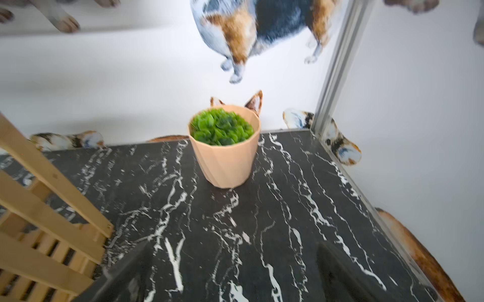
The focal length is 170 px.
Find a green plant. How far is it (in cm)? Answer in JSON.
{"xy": [219, 127], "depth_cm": 30.6}
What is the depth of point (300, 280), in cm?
24.6
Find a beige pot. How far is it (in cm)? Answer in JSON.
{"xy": [225, 162], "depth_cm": 29.5}
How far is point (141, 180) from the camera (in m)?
0.384
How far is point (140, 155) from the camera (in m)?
0.442
